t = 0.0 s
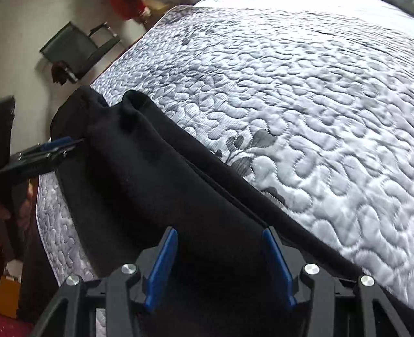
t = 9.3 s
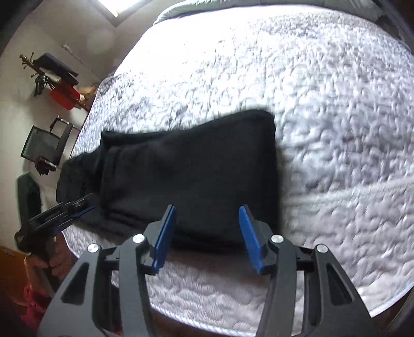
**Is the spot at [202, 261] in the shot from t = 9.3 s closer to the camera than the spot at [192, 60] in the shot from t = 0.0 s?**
yes

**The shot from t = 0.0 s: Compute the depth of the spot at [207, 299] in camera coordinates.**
approximately 13.0 cm

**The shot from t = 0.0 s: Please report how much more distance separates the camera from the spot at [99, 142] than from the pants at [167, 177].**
approximately 5.2 cm

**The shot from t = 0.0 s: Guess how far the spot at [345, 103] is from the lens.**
approximately 17.0 cm

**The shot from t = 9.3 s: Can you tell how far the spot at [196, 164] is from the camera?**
approximately 17.7 cm

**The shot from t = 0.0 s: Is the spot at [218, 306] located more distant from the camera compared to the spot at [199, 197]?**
no

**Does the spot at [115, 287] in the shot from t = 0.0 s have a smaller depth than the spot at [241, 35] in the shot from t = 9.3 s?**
yes

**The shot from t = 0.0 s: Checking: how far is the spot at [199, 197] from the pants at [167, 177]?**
approximately 4.0 cm

